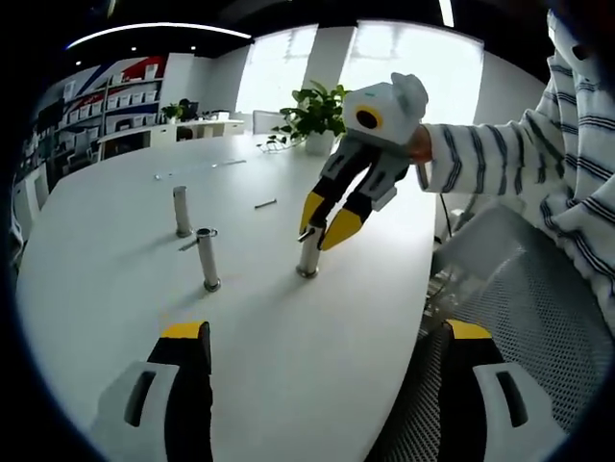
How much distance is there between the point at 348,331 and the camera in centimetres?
17.4

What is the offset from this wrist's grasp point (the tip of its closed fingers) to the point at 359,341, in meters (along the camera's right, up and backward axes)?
(0.031, -0.038, -0.050)

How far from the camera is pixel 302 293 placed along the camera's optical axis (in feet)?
0.665

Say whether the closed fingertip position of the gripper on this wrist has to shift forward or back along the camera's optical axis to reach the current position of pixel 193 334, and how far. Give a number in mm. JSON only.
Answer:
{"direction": "back", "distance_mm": 41}

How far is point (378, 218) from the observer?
1.344ft

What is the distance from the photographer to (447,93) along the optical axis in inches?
61.81

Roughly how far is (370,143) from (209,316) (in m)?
0.236

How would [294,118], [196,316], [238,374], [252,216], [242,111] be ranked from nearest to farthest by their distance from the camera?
[238,374] < [196,316] < [252,216] < [294,118] < [242,111]

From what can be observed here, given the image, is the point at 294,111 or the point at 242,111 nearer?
the point at 294,111

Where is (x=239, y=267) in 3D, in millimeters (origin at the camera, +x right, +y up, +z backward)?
(-91, -35, -211)

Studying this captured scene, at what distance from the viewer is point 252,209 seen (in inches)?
12.87

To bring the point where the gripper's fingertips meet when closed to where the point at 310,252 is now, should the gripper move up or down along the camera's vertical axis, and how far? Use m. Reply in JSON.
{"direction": "up", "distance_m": 0.041}

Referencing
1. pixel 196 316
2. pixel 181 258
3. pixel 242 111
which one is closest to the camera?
pixel 196 316

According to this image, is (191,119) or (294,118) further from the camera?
(191,119)

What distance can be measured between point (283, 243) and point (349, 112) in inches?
7.10

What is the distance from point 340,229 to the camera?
197mm

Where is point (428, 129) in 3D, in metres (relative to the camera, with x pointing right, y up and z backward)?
(0.138, 0.138, -0.212)

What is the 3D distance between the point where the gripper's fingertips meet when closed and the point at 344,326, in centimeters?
7.0

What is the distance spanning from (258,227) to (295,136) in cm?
63.2

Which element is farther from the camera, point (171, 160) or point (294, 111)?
point (294, 111)

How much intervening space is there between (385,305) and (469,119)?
2.480 meters

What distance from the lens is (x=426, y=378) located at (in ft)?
0.469

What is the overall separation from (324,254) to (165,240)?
218 mm

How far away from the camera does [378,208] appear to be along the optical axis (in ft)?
0.660

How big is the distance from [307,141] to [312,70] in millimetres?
2406

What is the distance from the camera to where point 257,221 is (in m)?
0.298

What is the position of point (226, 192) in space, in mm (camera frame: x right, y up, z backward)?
(-188, 83, -362)
